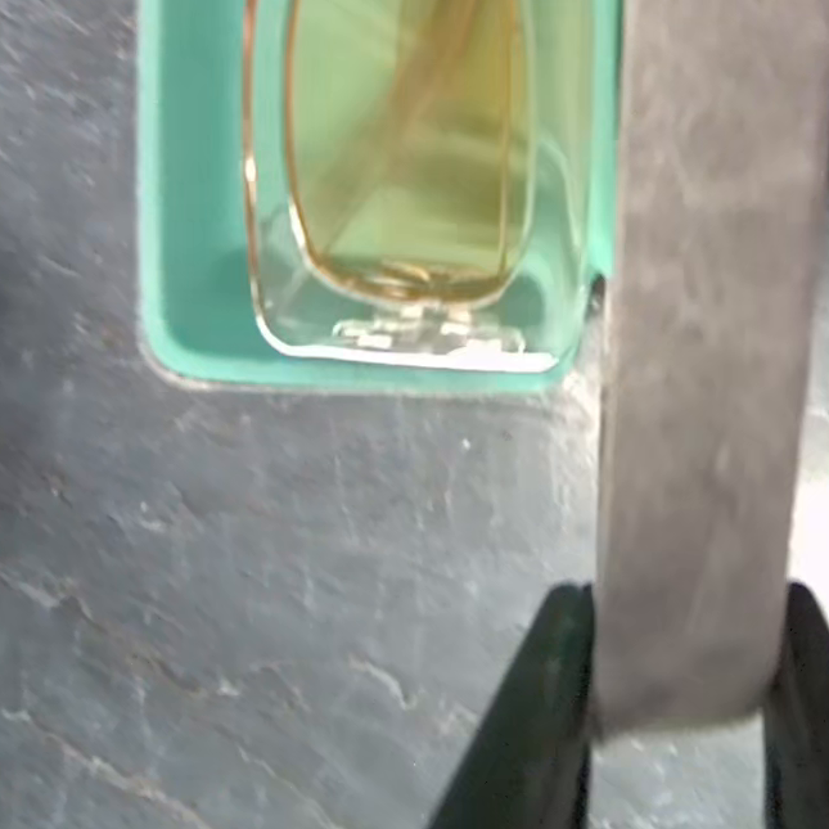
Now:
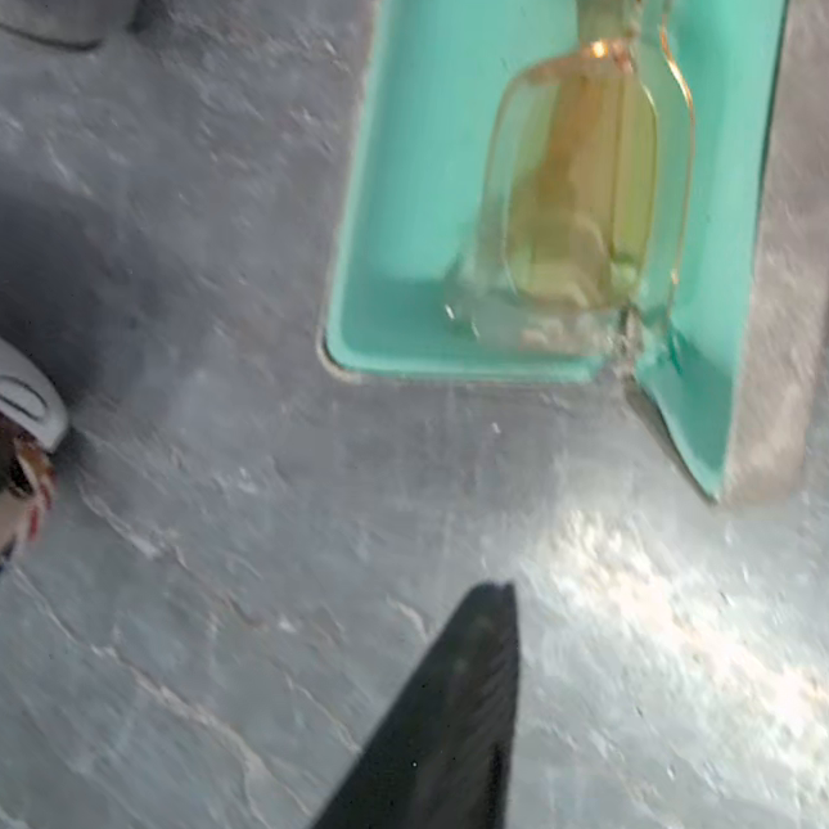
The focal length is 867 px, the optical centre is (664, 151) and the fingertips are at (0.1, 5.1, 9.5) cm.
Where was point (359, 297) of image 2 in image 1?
[190, 281]
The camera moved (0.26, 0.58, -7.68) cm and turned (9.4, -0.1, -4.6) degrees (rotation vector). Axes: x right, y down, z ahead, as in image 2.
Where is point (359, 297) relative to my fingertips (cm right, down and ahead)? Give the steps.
Match in image 1: (190, 281)
Lens distortion: small
With the camera's turn undone = (190, 281) rotated by (-9.4, 0.1, 4.6) degrees = (160, 391)
Parallax in x = 160 - 359 = -199 px
Pixels from centre = 160 - 664 = -504 px
Depth = (focal length × move right - pixels from centre × move ahead) / parallax = (867 × 0.26 - (-504) × (-7.68)) / (-199) = (225.42 - 3870.72) / (-199) = -3645.3 / (-199) = 18.3 cm
Right of the camera ≈ -6.5 cm
Down from the camera ≈ 2.9 cm
From the fingertips = (right, down, depth) - fingertips = (-6.5, 2.9, 18.3) - (0.1, 5.1, 9.5) = (-6.6, -2.2, 8.8) cm
Between the fingers? no
